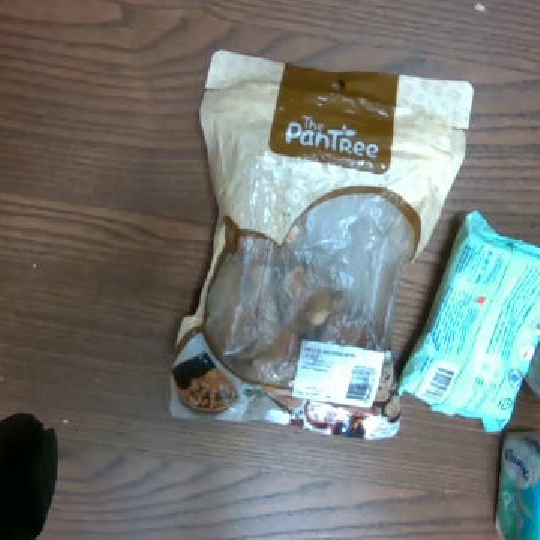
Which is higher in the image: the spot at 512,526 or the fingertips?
The fingertips.

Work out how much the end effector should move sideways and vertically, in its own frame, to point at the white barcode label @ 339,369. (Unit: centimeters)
Right: 3.3 cm; down: 10.5 cm.

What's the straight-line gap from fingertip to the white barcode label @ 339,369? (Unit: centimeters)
19.4 cm.

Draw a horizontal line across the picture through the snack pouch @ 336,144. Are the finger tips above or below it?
Below.

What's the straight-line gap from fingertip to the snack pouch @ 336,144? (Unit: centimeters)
21.0 cm.

